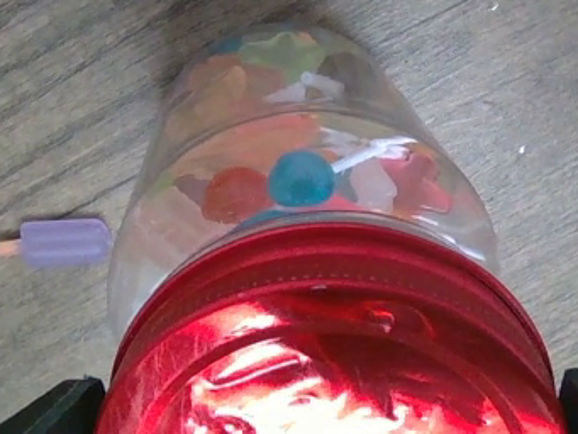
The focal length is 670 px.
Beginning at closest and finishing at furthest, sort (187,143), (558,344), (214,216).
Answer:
(214,216), (187,143), (558,344)

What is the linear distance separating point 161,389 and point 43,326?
16.9 centimetres

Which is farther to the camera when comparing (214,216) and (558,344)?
(558,344)

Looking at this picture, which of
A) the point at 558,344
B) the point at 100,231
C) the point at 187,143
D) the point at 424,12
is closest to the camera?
the point at 187,143

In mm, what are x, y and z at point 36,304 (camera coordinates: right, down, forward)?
(-84, 29, 230)

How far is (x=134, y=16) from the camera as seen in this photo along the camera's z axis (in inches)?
7.43

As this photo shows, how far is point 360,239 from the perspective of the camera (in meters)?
0.085

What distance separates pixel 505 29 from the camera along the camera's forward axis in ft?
0.645

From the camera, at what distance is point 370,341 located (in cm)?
7.7

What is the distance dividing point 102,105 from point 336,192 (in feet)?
0.351

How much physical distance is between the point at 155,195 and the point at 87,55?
7.7 cm

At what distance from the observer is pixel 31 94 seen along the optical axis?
197mm

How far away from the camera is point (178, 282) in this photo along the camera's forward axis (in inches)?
3.47

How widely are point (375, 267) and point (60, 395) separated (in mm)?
43

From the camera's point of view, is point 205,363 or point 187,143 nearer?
point 205,363

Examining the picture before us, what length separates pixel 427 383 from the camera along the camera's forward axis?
79mm

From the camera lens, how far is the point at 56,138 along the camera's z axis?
0.204m

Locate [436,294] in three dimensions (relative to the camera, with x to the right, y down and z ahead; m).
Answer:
(0.018, 0.009, 0.079)

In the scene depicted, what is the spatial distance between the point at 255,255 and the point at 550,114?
159 mm

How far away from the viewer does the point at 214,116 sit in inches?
5.80

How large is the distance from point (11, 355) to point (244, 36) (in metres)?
0.142

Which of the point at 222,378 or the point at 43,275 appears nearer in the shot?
the point at 222,378

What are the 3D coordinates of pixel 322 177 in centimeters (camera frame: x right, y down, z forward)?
(0.6, -0.7, 12.2)
